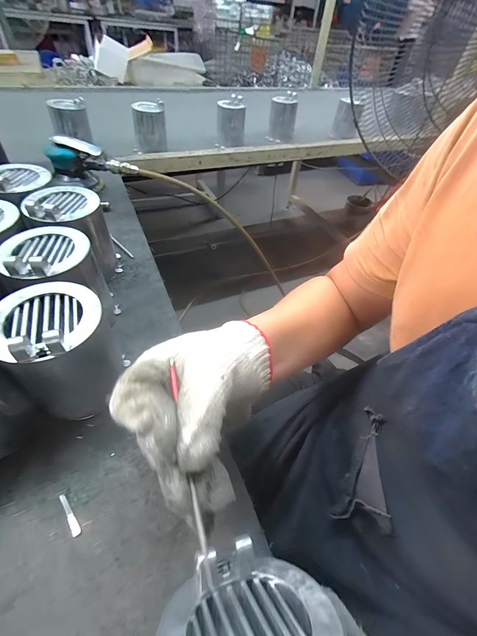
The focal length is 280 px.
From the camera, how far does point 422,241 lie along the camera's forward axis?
243 mm

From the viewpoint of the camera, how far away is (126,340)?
0.364m

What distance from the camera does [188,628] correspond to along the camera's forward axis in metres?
0.139

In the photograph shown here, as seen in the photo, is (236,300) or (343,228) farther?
(343,228)

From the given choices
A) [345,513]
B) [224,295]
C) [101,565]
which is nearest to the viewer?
[101,565]

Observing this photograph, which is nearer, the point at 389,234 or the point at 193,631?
the point at 193,631

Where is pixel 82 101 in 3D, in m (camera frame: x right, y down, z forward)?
(-0.357, -0.495, 0.652)

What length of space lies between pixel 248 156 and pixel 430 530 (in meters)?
0.891

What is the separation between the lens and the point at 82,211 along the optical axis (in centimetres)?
35.1

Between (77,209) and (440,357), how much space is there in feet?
1.346

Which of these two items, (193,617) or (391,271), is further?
(391,271)

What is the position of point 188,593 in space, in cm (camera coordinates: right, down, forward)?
(-2.8, 15.2, 15.7)

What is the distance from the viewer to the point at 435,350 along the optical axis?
221 mm

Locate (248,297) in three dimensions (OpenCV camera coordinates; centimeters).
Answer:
(5.3, -10.5, 147.4)

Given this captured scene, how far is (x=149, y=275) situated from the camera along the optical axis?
17.46 inches

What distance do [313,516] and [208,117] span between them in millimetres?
1454

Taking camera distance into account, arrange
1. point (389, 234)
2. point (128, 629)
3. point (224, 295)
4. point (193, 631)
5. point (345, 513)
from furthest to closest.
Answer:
point (224, 295) > point (345, 513) > point (389, 234) > point (128, 629) > point (193, 631)

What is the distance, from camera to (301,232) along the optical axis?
1.761m

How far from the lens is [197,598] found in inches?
6.06

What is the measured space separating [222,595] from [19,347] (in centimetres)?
20.6

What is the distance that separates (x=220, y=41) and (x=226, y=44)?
4.4 cm

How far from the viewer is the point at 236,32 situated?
69.40 inches

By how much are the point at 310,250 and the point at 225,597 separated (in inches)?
63.00
